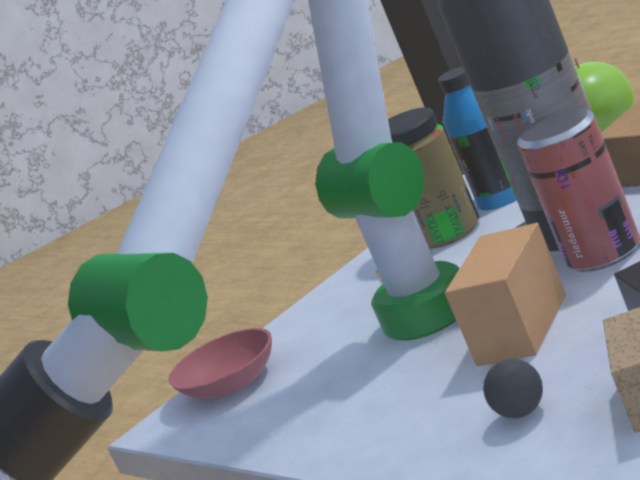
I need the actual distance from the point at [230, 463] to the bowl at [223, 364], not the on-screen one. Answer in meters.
~0.19 m

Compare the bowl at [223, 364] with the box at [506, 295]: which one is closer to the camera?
The box

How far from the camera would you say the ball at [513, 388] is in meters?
~1.23 m

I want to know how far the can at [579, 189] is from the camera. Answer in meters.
~1.41 m

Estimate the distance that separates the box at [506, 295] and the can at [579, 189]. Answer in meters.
~0.14 m

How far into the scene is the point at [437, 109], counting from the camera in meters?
~3.31 m

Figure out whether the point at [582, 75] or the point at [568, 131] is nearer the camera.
The point at [568, 131]

